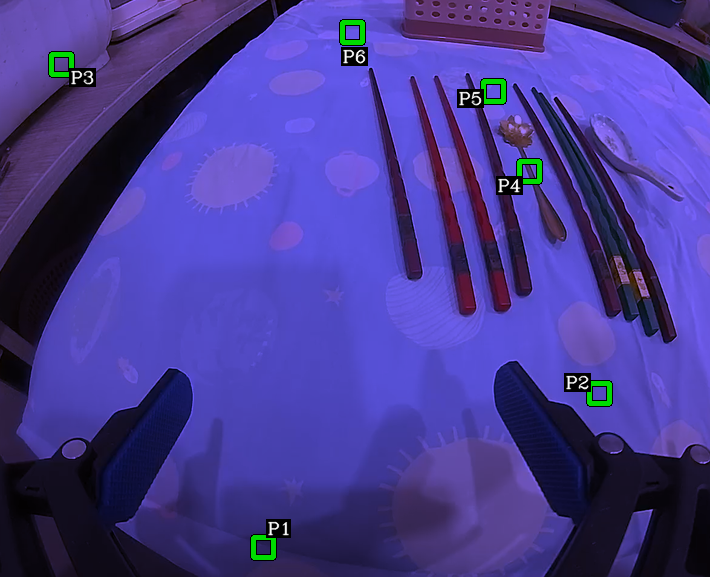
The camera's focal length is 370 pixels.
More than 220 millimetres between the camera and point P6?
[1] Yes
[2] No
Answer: 1
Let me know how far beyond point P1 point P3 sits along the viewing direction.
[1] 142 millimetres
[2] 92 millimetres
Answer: 1
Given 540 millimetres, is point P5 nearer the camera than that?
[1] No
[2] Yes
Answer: 2
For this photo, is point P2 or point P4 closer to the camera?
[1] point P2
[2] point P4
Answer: 1
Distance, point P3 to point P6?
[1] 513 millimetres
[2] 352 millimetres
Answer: 2
